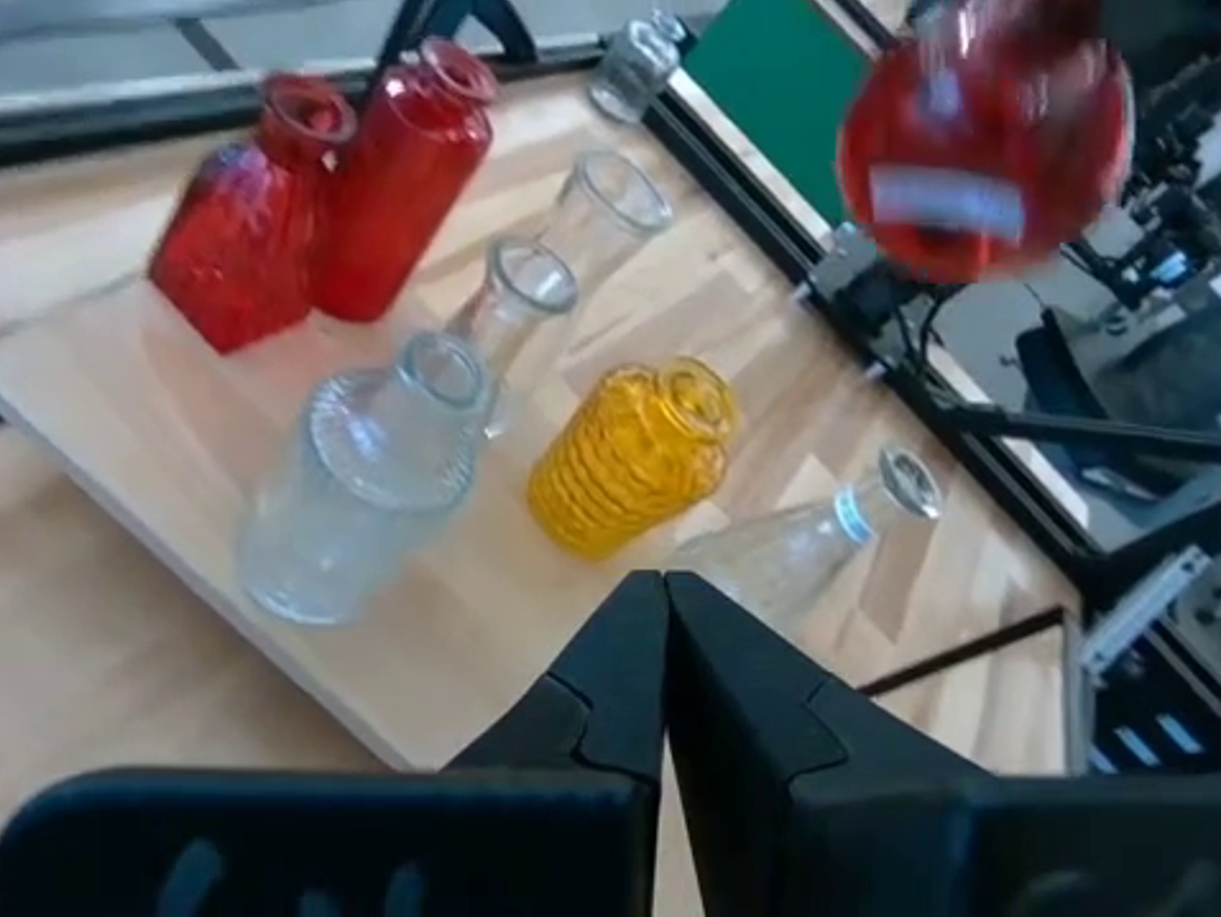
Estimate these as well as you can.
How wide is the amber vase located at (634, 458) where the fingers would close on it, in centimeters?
Probably around 6.9 cm.
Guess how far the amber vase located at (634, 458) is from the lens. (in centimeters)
I'd say 35.6 cm.
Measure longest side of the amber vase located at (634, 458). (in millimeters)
Around 111 mm, longest side.
